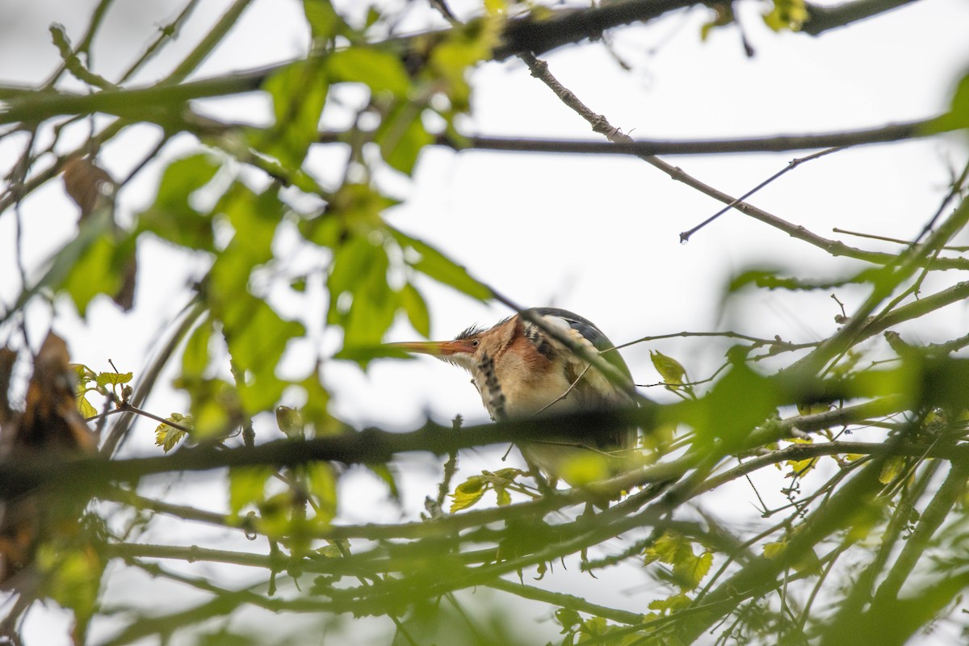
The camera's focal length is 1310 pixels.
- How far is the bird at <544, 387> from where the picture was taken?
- It's about 26.4 inches away.
